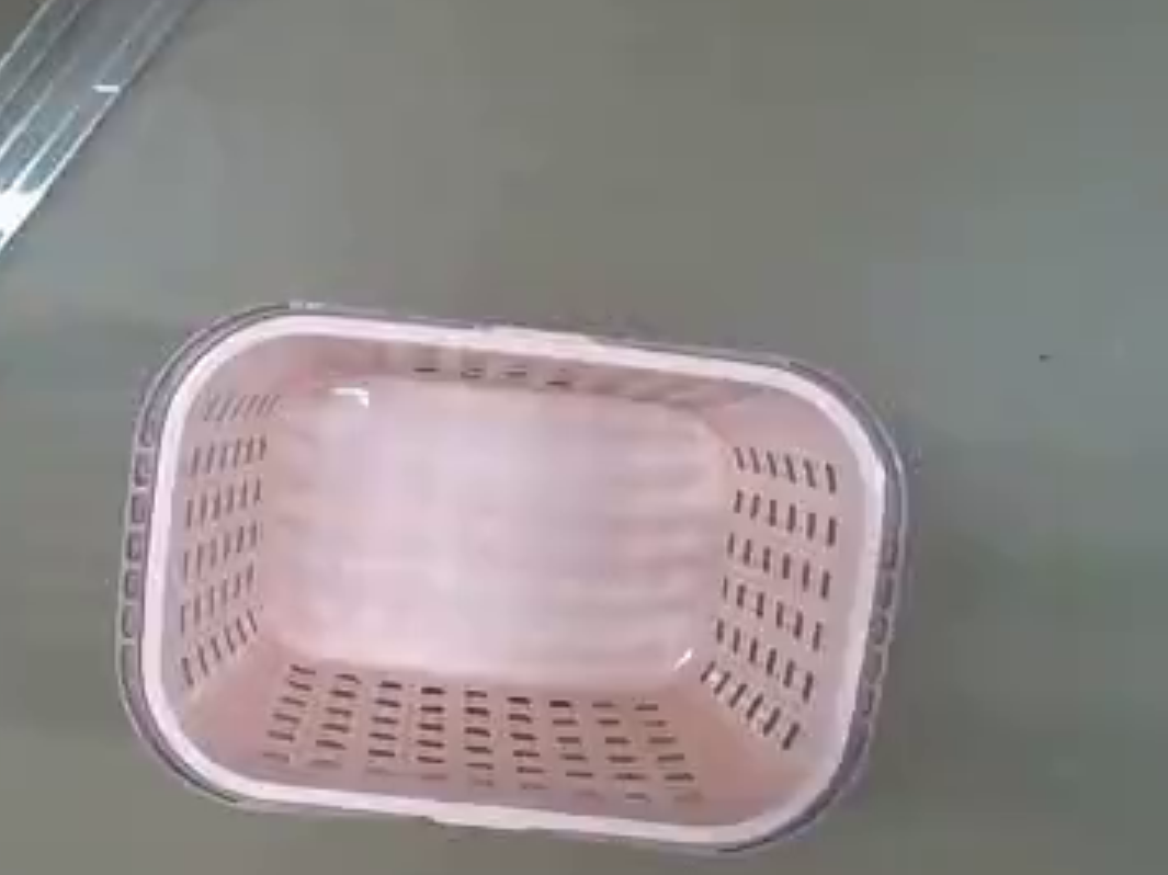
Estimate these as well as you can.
[INFO] the pink basket est. width: 0.198 metres
[INFO] the pink basket actual length: 0.296 metres
[INFO] depth reading for the pink basket: 0.667 metres
